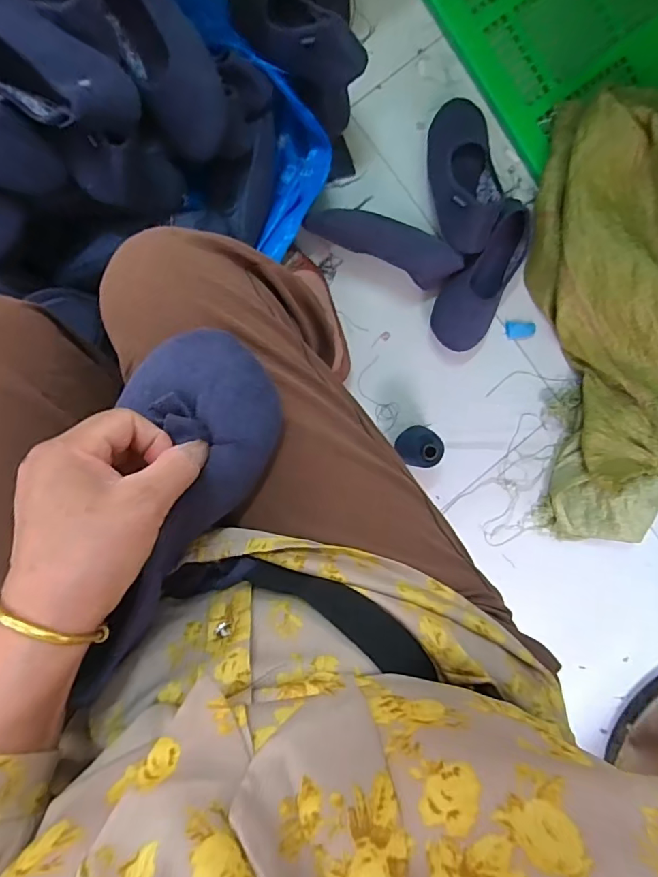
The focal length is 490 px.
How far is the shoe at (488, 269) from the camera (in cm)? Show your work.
Edge pixels: (518, 201), (445, 347)
True span across the view ≈ 26.0 cm
Span in the image = sqrt((518 - 445)^2 + (347 - 201)^2) = 163 px
Distance from the camera = focal length * true span / span in the image = 490 * 26.0 / 163 = 78.2 cm
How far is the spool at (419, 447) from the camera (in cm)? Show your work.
Edge pixels: (393, 447), (444, 447)
True span across the view ≈ 8.0 cm
Span in the image = 444 - 393 = 51 px
Distance from the camera = focal length * true span / span in the image = 490 * 8.0 / 51 = 76.9 cm
